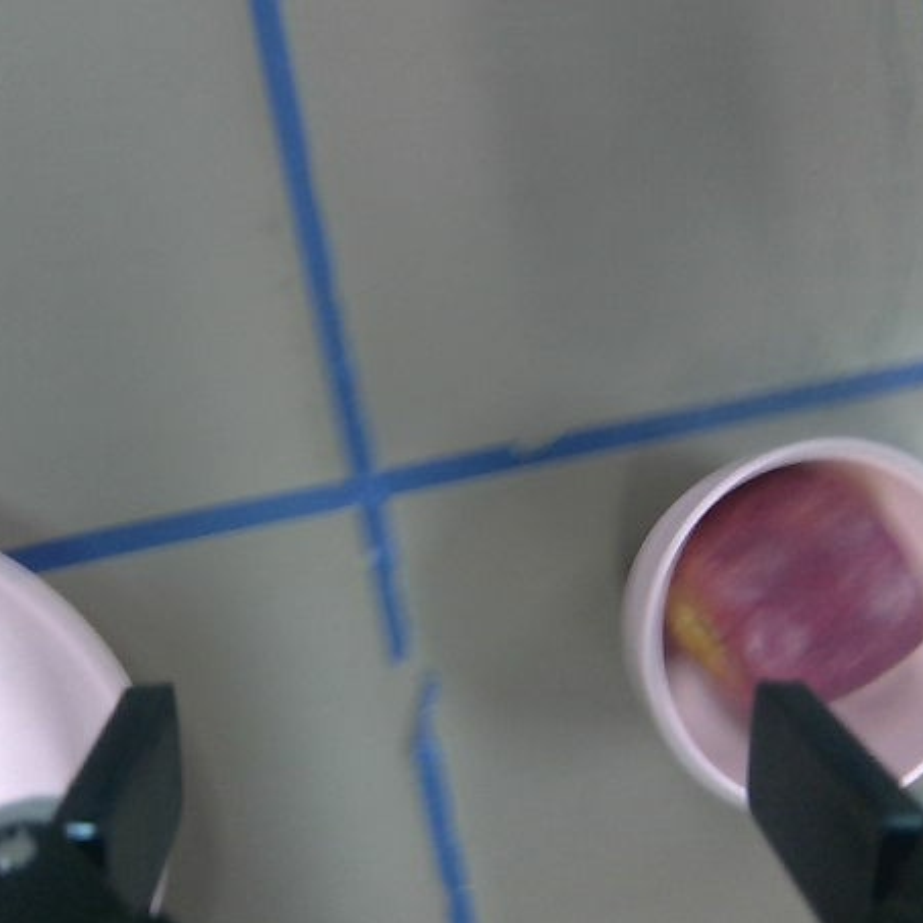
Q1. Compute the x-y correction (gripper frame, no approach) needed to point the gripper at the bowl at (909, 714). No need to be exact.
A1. Right: 156 millimetres, then down: 68 millimetres

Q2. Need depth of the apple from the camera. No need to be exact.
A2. 281 millimetres

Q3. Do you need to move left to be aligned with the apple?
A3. No

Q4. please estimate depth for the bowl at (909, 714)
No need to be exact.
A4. 314 millimetres

